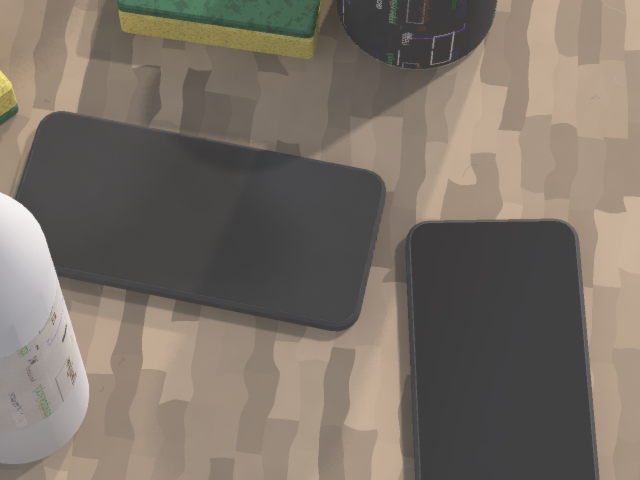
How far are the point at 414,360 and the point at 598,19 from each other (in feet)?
0.64

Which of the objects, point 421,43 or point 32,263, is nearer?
point 32,263

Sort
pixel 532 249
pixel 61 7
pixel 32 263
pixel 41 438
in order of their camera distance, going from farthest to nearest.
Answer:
pixel 61 7 → pixel 532 249 → pixel 41 438 → pixel 32 263

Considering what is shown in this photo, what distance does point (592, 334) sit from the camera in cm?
80.8

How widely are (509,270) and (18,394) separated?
8.81 inches

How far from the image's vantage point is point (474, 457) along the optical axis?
0.78m

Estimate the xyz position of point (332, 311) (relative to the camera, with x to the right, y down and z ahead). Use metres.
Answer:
(0.005, 0.031, 0.803)

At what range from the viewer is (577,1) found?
34.58 inches

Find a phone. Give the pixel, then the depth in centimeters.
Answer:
(204, 219), 82.1 centimeters

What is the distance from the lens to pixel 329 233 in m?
0.82

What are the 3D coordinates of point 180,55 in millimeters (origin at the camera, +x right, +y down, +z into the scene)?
(-64, -85, 865)

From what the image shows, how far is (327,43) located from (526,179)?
0.11 m

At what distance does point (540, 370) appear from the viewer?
79.2 centimetres

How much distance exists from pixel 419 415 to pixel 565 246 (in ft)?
0.33

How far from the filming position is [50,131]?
839 millimetres

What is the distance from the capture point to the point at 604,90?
85.8 cm

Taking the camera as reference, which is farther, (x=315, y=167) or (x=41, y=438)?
(x=315, y=167)

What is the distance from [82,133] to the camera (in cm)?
83.8
